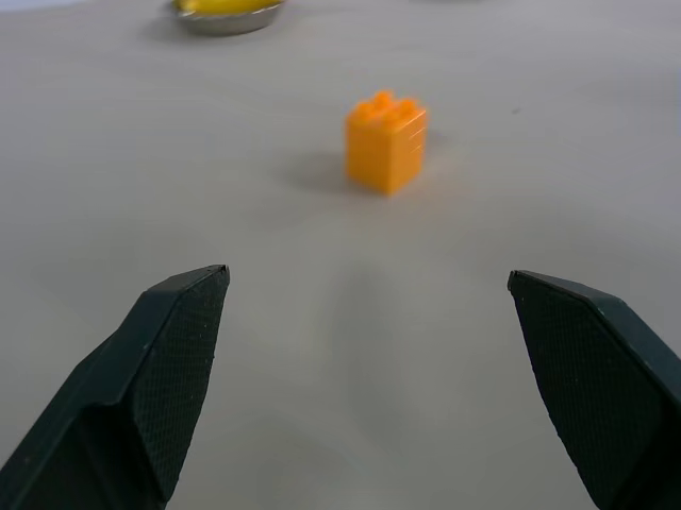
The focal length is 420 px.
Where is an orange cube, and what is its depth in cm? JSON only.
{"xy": [385, 141], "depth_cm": 21.1}
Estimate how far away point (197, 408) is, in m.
0.080
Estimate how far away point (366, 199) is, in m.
0.222
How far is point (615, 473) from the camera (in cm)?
6.5
